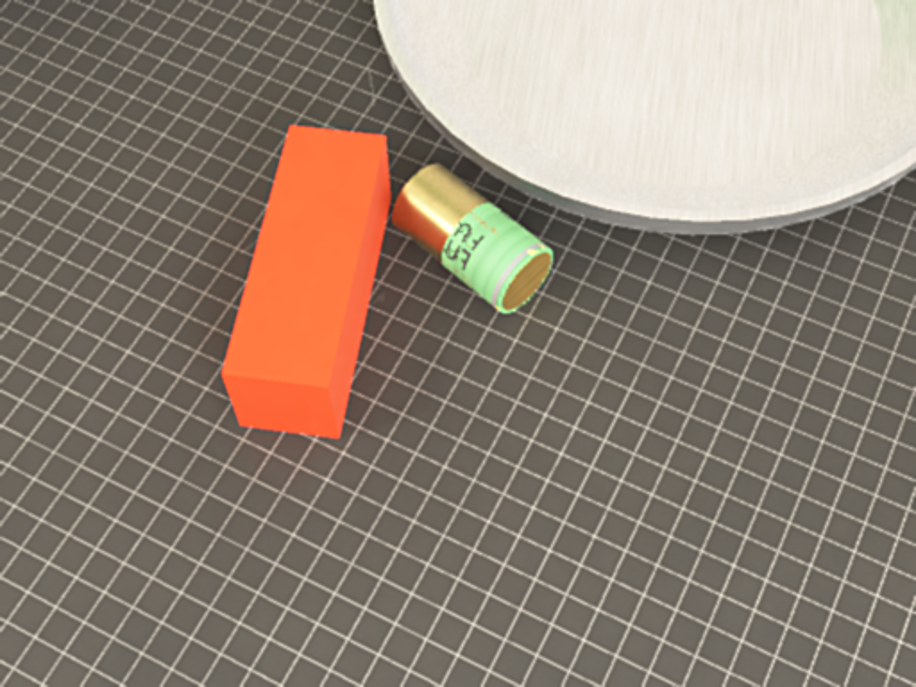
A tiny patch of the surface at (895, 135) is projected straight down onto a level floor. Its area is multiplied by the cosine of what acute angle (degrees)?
28
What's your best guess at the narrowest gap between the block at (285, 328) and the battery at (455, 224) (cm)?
0.4
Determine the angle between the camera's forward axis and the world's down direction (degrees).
30
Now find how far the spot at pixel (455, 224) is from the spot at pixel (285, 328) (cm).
6.8
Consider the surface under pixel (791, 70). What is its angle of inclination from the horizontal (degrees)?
0
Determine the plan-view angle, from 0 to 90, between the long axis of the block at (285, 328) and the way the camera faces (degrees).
10
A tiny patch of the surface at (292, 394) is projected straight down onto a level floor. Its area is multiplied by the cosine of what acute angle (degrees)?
90
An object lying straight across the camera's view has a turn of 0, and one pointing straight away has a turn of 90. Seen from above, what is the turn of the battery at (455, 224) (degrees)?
44
